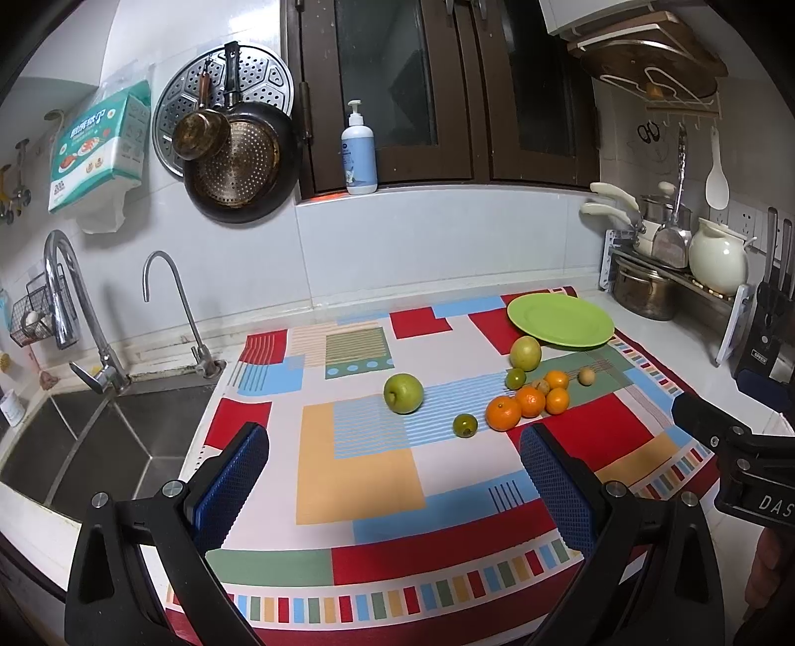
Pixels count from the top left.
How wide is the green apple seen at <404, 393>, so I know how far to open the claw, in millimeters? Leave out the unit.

48

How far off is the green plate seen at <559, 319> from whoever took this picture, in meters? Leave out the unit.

0.544

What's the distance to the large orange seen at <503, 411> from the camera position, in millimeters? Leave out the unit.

317

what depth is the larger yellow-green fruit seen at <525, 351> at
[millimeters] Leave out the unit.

407

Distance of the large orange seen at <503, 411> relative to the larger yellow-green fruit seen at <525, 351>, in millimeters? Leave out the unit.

128

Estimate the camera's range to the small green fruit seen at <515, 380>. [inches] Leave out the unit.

15.0

